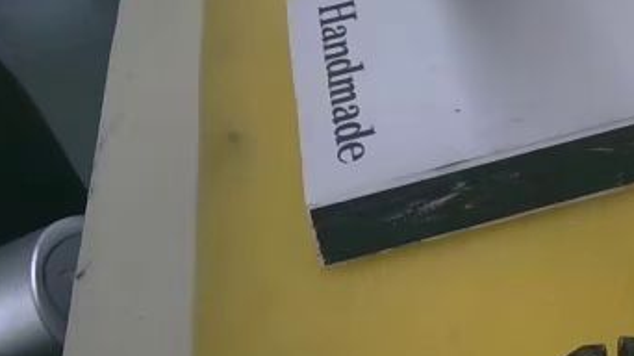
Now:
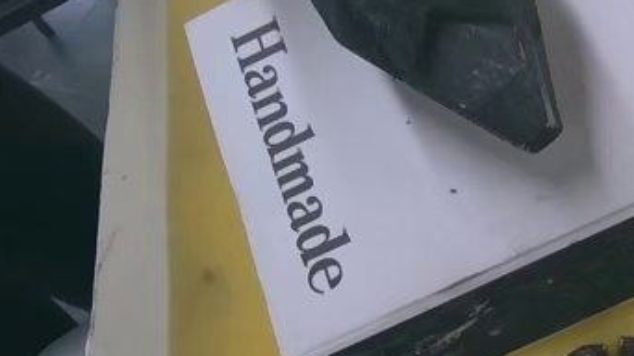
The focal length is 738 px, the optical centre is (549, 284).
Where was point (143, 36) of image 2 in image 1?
out of view
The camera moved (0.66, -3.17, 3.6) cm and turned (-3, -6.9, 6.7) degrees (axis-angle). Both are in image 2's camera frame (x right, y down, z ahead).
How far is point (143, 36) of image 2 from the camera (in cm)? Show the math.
Match in image 1: out of view, so can't triangulate
Estimated depth: about 19.5 cm
